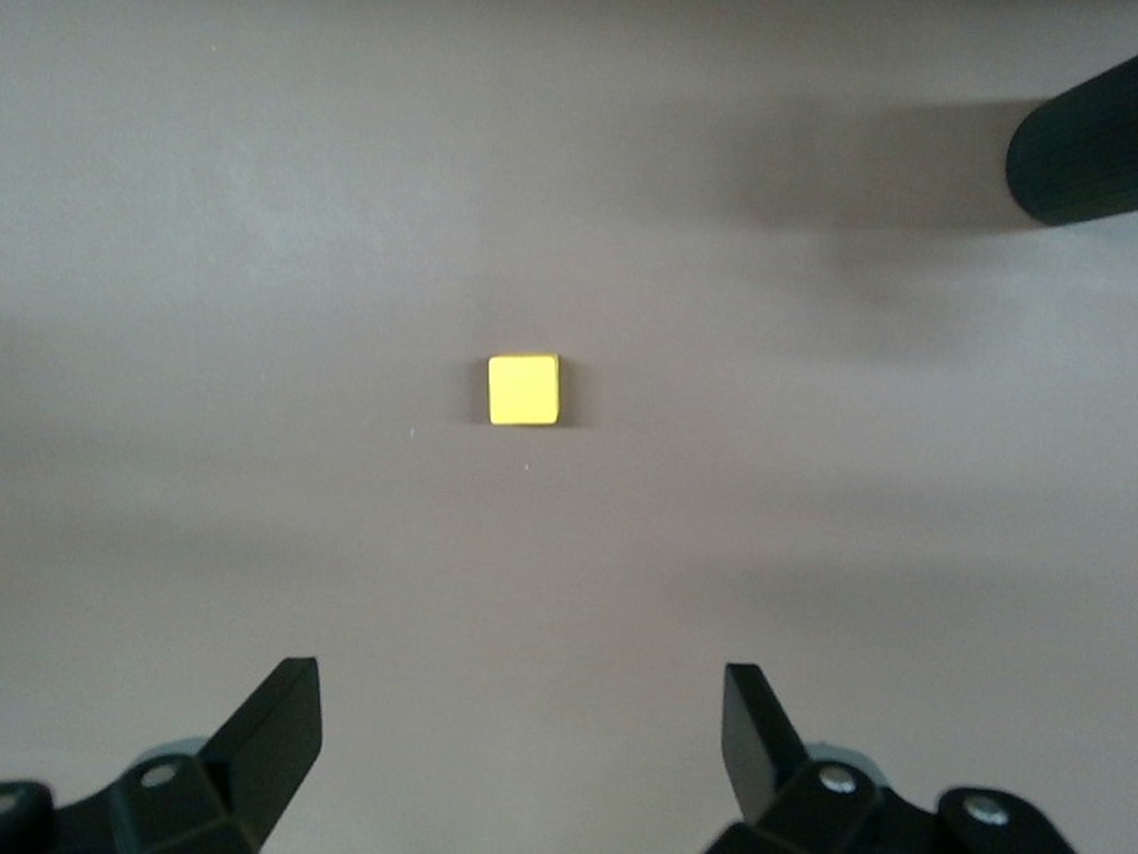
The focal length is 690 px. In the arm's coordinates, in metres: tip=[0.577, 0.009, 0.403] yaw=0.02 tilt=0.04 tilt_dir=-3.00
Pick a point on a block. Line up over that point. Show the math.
Block: pixel (523, 381)
Going straight down, the gripper lands at: (573, 442)
Error right in the image ≈ -0.035 m
Error up in the image ≈ 0.054 m
Image right, in the arm's axes = (cos(yaw), sin(yaw)) = (cos(0.02), sin(0.02)) = (1.000, 0.020)
Image up, in the arm's axes = (-sin(yaw), cos(yaw)) = (-0.020, 1.000)
Move = error right × image right + error up × image up = -0.035 × (1.000, 0.020) + 0.054 × (-0.020, 1.000) = (-0.036, 0.053) m
New position = tip + move = (0.577, 0.009) + (-0.036, 0.053) = (0.541, 0.062) m
Length of the move = √((-0.036)² + 0.053²) = 0.064 m
Lined up before the move (within 0.02 m)? 0.064 ≥ 0.02, so no
